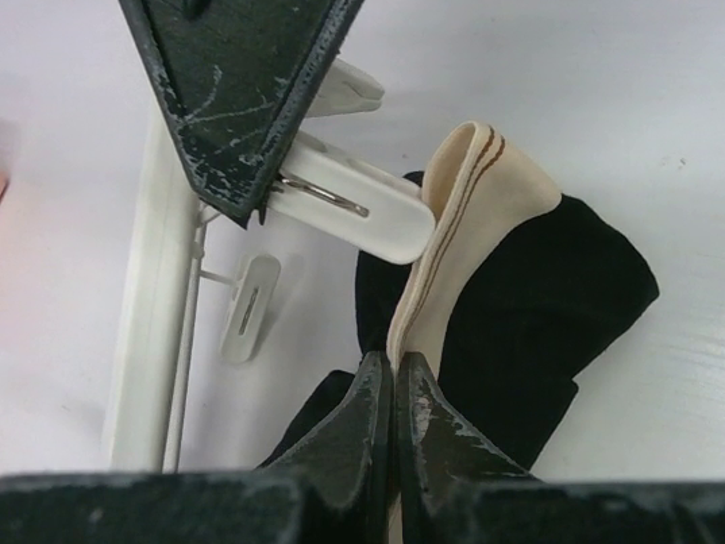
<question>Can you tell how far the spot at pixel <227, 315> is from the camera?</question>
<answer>29.6cm</answer>
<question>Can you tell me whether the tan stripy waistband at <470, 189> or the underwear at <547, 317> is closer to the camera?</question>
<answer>The tan stripy waistband</answer>
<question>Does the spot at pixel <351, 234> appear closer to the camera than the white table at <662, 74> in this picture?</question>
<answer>Yep</answer>
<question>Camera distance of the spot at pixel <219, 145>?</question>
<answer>11.1cm</answer>
